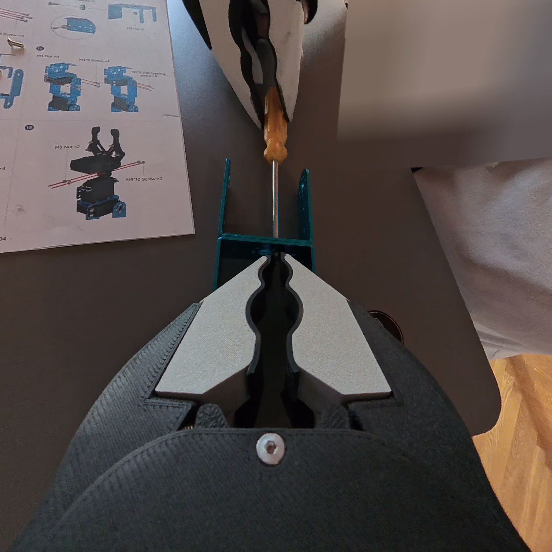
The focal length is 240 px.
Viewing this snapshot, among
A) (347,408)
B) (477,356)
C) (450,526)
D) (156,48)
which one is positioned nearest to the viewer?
(450,526)

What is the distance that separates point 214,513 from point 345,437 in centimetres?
2.8

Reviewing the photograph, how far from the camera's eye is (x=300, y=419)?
0.439 feet

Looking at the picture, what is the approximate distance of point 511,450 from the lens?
4.156 feet

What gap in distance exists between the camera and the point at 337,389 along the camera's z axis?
64 mm

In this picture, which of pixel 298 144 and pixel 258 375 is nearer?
pixel 258 375

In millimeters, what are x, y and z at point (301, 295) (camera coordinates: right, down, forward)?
(10, 8, 100)

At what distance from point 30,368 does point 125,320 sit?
46 millimetres

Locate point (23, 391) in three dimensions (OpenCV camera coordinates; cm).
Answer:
(-12.1, 5.5, 11.8)

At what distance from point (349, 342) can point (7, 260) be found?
0.186 m

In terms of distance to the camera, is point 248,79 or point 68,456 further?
point 248,79

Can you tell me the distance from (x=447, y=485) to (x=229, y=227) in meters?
0.157

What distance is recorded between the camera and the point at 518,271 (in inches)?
7.02

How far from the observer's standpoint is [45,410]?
0.383 feet

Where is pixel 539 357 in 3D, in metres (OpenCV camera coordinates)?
(1.640, 0.507, 1.499)

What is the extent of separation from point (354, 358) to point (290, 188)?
14.9 centimetres

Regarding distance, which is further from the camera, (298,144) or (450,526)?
(298,144)

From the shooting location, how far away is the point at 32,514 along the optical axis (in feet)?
0.339

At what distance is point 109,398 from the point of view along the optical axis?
0.064 m

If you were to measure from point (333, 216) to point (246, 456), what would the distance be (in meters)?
0.169

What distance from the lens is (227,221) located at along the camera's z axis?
6.69 inches

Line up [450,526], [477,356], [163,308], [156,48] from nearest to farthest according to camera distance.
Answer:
[450,526], [163,308], [477,356], [156,48]

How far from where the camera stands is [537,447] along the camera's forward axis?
4.262 ft
